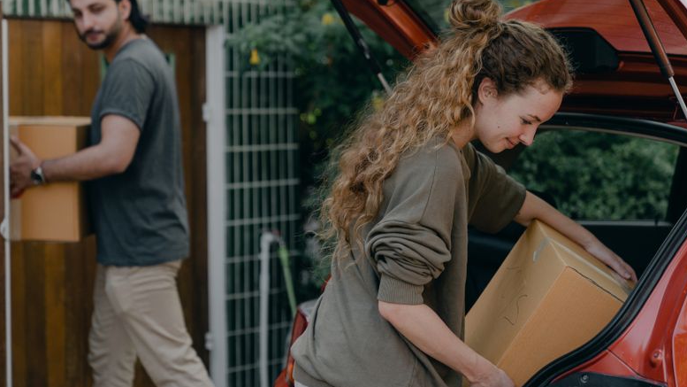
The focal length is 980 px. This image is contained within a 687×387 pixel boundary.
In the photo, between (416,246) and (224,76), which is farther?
(224,76)

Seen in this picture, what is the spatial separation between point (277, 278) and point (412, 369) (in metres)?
3.52

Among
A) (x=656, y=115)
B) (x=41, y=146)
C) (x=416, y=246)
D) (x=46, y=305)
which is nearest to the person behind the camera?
(x=416, y=246)

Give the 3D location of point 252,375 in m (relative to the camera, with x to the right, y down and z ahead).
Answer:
(-0.54, 1.07, 5.78)

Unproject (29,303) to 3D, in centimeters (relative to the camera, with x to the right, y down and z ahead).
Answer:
(-161, 56, 502)

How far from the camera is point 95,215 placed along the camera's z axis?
409 centimetres

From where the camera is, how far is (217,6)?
537 cm

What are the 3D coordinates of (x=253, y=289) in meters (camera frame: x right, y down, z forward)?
(-0.52, 0.55, 5.68)

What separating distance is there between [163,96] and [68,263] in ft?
4.75

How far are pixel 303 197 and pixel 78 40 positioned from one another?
1.63m

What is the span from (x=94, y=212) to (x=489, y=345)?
206cm

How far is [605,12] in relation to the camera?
9.35 feet

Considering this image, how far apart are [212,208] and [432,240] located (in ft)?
11.5

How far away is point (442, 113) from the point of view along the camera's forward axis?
2312 mm

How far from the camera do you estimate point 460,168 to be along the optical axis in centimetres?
227

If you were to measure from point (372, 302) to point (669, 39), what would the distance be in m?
1.09

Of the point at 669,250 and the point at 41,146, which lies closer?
the point at 669,250

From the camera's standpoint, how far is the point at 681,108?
2.53 metres

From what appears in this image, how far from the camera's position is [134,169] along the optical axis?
4010 millimetres

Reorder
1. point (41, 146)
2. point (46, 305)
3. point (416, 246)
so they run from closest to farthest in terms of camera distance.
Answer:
1. point (416, 246)
2. point (41, 146)
3. point (46, 305)

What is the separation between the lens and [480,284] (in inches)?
140

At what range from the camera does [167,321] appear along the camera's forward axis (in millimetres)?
4104
